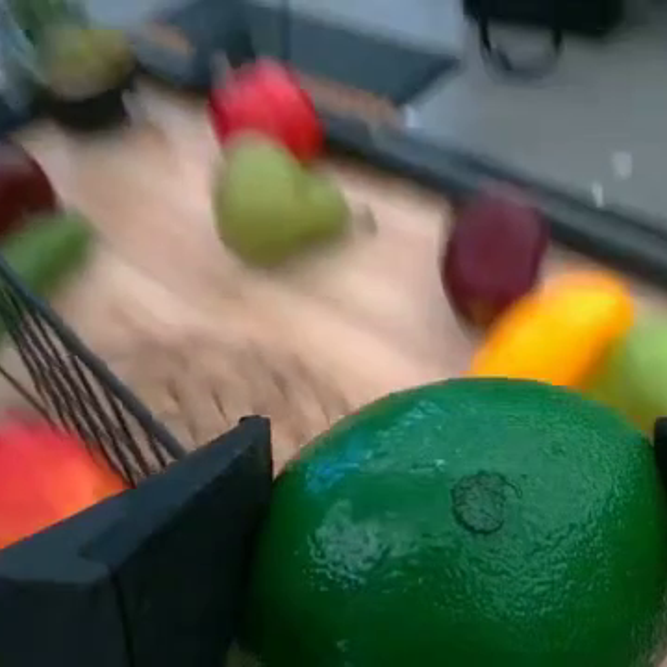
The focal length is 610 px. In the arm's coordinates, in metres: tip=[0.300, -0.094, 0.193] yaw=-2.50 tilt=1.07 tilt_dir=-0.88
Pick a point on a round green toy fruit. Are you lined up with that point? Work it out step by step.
Round green toy fruit: at (464, 525)
Spot straight below the gripper: (474, 438)
Gap right in the image ≈ -0.002 m
Gap up in the image ≈ -0.023 m
Image right, in the arm's axes = (cos(yaw), sin(yaw)) = (cos(-2.50), sin(-2.50)) = (-0.801, -0.598)
Image up, in the arm's axes = (-sin(yaw), cos(yaw)) = (0.598, -0.801)
Move = gap right × image right + gap up × image up = -0.002 × (-0.801, -0.598) + (-0.023) × (0.598, -0.801) = (-0.012, 0.020) m
New position = tip + move = (0.300, -0.094) + (-0.012, 0.020) = (0.288, -0.074) m
Length of the move = √((-0.012)² + 0.020²) = 0.023 m
Lined up (within 0.02 m)? 0.023 ≥ 0.02, so no
